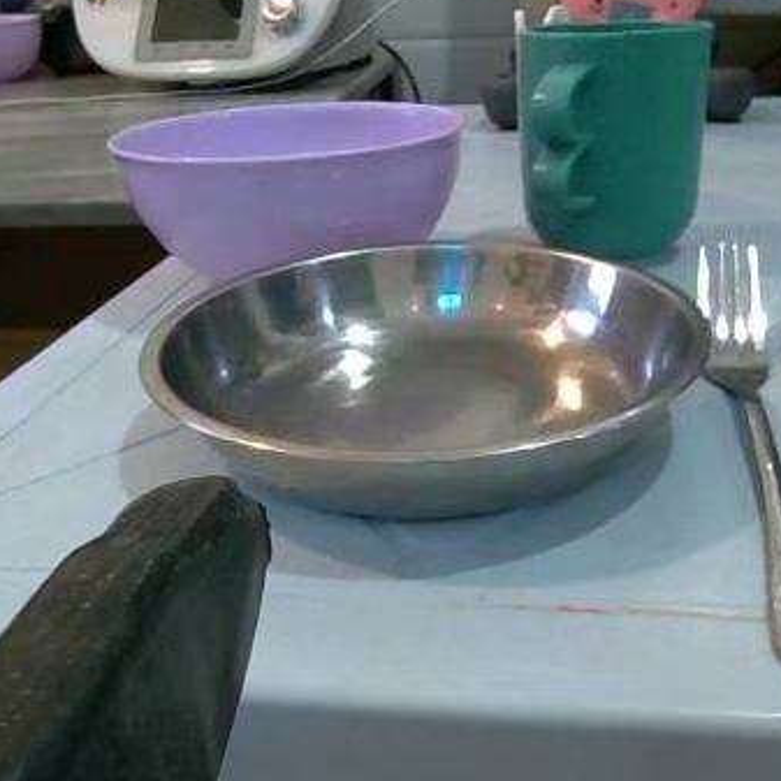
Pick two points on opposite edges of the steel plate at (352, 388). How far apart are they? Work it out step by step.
Actual size ≈ 14.2 cm
Endpoints: (157, 407), (706, 354)
Apparent size = √((706 - 157)² + (407 - 354)²) = 552 px
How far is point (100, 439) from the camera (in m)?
0.285
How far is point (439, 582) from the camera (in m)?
0.217
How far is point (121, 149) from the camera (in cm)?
37.5
